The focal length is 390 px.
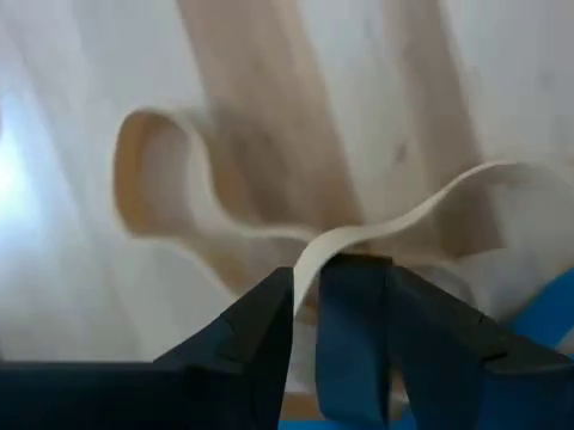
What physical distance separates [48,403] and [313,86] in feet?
0.401

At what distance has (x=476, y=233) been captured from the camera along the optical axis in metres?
0.129

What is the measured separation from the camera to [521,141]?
4.78 inches

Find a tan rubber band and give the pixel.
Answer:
[163, 179]

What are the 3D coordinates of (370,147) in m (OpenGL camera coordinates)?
(0.029, 0.024, -0.134)

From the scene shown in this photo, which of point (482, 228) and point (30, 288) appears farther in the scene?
point (30, 288)

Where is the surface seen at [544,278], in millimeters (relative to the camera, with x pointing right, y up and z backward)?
(87, -22, -125)

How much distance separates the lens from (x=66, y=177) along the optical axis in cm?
16.8

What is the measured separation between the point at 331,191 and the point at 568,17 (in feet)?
0.301

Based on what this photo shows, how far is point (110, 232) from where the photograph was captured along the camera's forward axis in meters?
0.166

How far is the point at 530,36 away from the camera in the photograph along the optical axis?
0.117 meters

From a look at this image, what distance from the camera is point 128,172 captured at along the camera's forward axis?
0.155 metres

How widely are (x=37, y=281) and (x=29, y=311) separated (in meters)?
0.016

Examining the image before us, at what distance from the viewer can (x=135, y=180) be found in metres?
0.157

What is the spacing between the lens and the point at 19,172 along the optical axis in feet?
0.569

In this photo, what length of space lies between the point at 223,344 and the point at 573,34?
0.444 feet

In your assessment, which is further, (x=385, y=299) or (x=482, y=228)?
(x=482, y=228)
